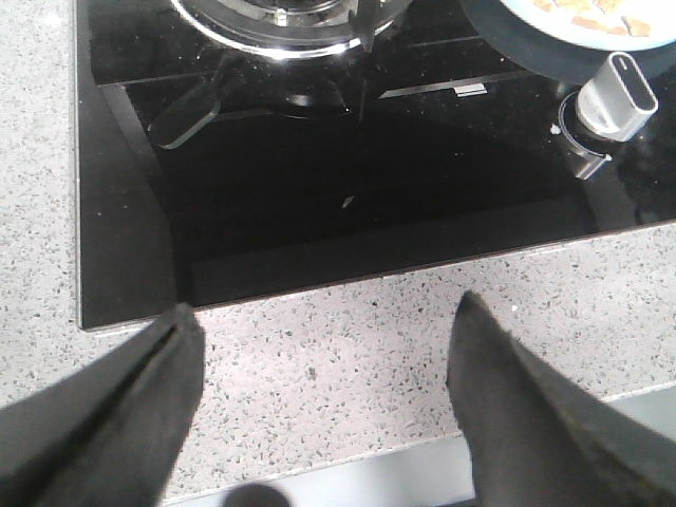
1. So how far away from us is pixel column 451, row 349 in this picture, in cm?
That's 12.0 centimetres.
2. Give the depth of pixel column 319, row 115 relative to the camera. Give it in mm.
It's 323 millimetres away.
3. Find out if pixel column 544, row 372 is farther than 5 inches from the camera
no
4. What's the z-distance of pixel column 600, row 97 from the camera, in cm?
31.6 centimetres, roughly.
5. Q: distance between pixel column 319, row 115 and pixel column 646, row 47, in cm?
My estimate is 22.7 centimetres.
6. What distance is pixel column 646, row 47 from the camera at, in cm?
It's 35.1 centimetres away.
